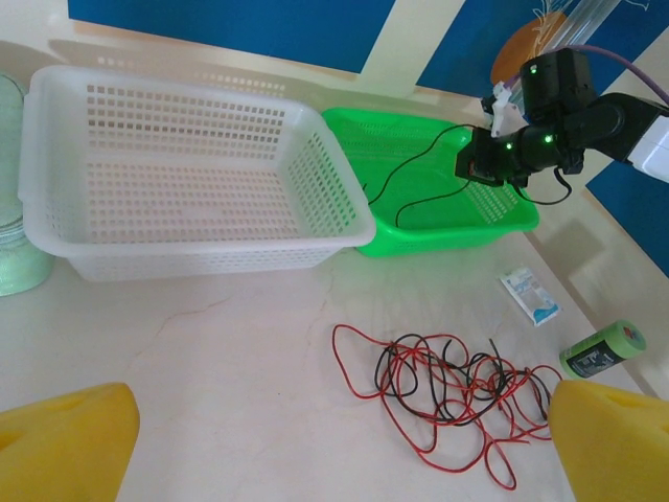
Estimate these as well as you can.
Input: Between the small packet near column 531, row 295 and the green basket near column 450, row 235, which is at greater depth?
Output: the small packet
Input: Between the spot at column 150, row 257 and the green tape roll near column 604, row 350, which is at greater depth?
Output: the green tape roll near column 604, row 350
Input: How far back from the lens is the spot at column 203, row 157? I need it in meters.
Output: 0.580 meters
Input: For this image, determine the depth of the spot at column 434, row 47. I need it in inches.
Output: 27.7 inches
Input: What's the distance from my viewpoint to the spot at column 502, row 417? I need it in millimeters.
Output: 527 millimeters
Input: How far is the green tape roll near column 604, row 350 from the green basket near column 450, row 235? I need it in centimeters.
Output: 27.8 centimeters
